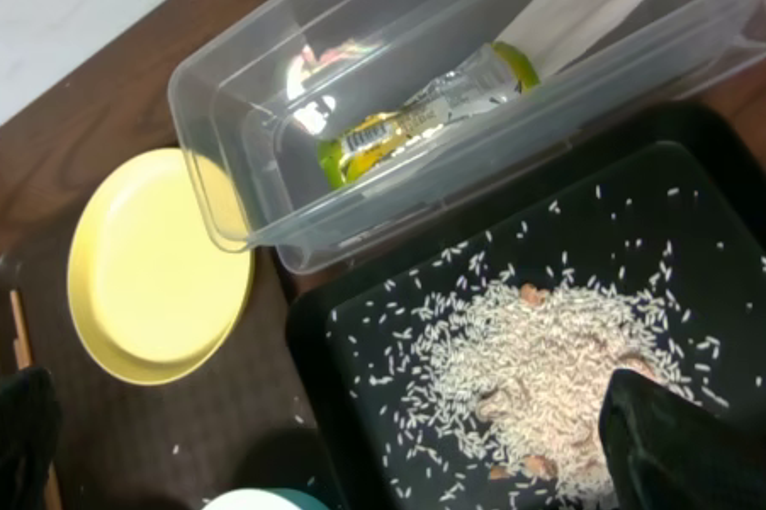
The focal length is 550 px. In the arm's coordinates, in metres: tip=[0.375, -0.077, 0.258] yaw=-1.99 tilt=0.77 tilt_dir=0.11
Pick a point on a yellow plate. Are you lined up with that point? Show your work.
Yellow plate: at (155, 284)
Where the gripper would land, going straight down: (518, 360)
Offset right in the picture: about -0.278 m
Offset up in the picture: about 0.054 m
Picture right, in the arm's axes = (cos(yaw), sin(yaw)) = (cos(-1.99), sin(-1.99)) = (-0.407, -0.913)
Picture up, in the arm's axes = (-sin(yaw), cos(yaw)) = (0.913, -0.407)
Move = offset right * picture right + offset up * picture up = -0.278 * (-0.407, -0.913) + 0.054 * (0.913, -0.407) = (0.162, 0.232) m
Target = tip + move = (0.375, -0.077) + (0.162, 0.232) = (0.537, 0.155) m
Distance to move = sqrt(0.162^2 + 0.232^2) = 0.283 m
Lined up (within 0.02 m)? 0.283 >= 0.02, so no
